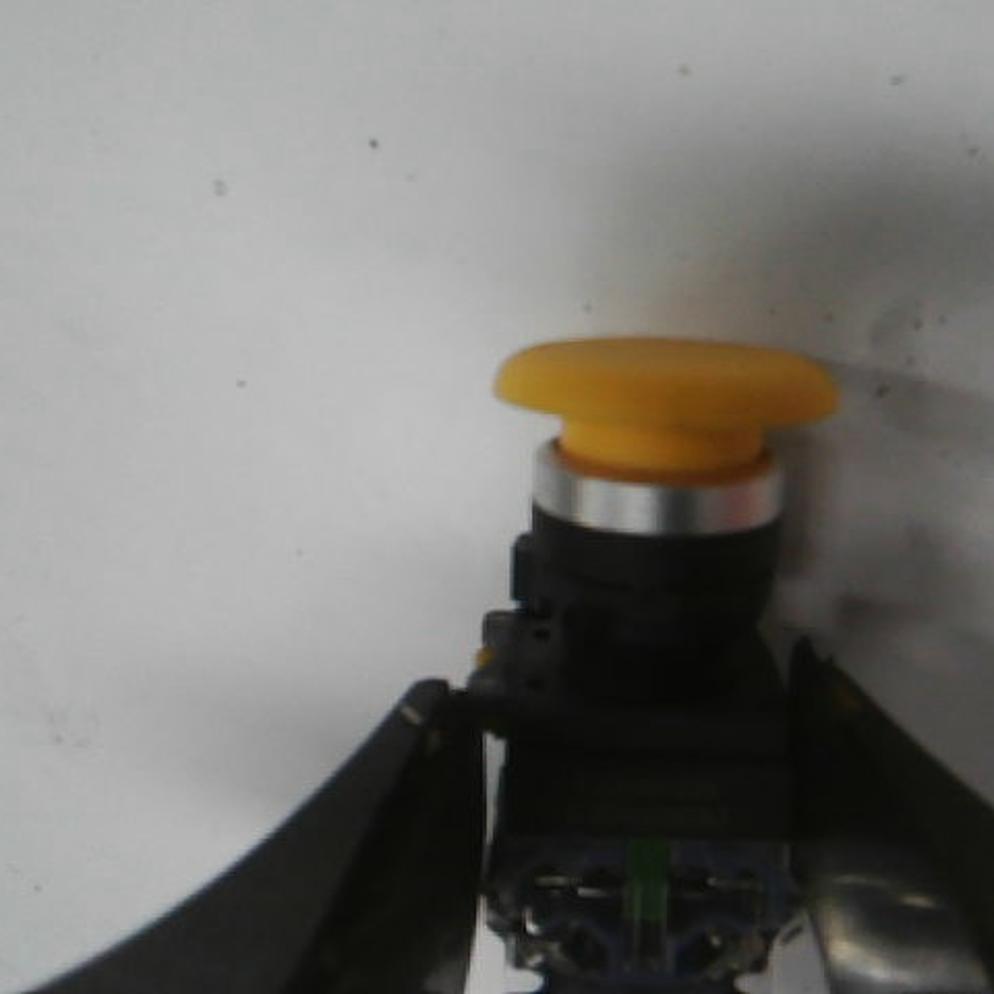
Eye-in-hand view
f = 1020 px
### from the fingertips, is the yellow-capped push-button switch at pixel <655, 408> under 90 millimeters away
yep

